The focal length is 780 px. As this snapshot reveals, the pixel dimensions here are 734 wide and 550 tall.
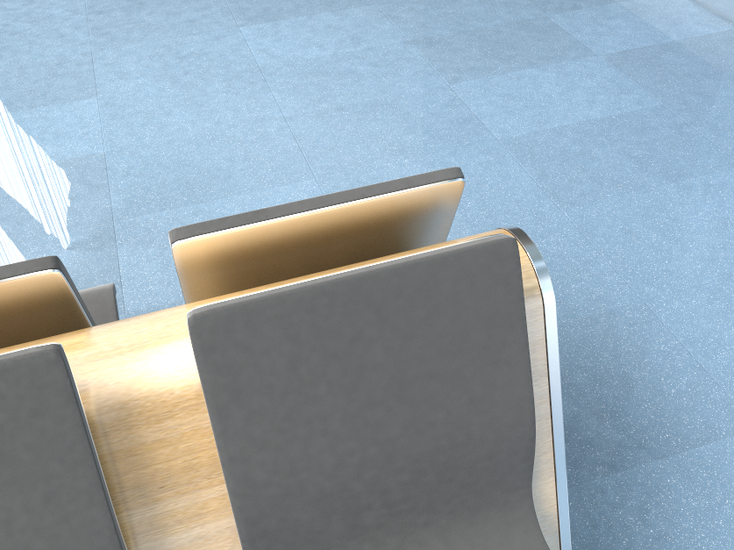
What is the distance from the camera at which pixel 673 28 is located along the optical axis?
3.73m

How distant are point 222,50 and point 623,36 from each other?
6.30ft

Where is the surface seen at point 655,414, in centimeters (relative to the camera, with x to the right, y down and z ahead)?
(74, 36, 201)

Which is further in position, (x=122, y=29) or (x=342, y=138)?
(x=122, y=29)

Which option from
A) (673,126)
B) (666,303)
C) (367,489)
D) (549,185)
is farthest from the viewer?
(673,126)

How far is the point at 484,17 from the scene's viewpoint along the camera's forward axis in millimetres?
3917

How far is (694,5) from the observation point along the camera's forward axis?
3921 millimetres

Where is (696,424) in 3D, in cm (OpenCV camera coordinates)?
(83, 37, 198)

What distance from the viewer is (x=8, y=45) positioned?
12.8ft

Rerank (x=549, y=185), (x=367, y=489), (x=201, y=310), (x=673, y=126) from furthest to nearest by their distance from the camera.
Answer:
(x=673, y=126) > (x=549, y=185) > (x=367, y=489) > (x=201, y=310)

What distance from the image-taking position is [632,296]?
2335 millimetres

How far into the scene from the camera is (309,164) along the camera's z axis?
2.95m

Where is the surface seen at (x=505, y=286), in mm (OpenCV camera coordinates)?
(206, 17, 1162)

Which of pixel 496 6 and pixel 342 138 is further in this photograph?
pixel 496 6

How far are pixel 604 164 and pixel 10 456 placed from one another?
7.80 feet

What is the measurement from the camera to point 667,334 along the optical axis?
2.21 m

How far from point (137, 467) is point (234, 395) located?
0.21m

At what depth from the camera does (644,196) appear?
2.71 metres

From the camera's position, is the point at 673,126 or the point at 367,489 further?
the point at 673,126

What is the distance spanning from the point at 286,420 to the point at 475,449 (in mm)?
316

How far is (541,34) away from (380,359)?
3010 mm

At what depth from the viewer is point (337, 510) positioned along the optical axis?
1.21 metres

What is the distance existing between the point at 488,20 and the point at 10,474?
3.42 m
